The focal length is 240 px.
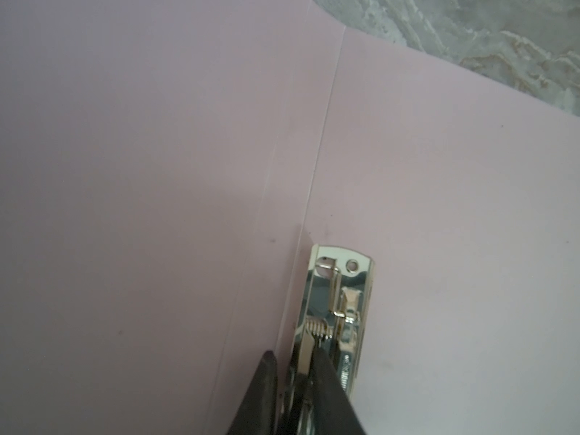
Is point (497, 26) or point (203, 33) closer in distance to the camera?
point (203, 33)

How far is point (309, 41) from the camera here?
118mm

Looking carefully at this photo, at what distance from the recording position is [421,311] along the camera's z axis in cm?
11.0

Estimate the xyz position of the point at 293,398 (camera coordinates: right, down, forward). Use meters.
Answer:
(0.001, 0.062, 0.087)

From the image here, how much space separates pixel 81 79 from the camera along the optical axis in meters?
0.096

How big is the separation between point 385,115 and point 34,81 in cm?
14.4

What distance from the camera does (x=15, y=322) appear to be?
0.081 metres

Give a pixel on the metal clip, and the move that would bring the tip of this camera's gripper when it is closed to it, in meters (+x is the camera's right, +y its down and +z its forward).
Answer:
(342,287), offset (0.021, -0.026, 0.009)

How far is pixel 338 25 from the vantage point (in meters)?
0.123

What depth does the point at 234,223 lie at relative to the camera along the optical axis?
9.9 centimetres

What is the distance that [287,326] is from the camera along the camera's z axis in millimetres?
98

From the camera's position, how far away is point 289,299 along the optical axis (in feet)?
0.326

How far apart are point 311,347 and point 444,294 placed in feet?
0.225

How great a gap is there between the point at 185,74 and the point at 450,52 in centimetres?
14.0

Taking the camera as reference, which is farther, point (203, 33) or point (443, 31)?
point (443, 31)

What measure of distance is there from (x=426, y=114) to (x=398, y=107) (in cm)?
1.6

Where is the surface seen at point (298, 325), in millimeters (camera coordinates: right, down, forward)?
(4, 41, 97)

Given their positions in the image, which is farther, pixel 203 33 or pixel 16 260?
pixel 203 33
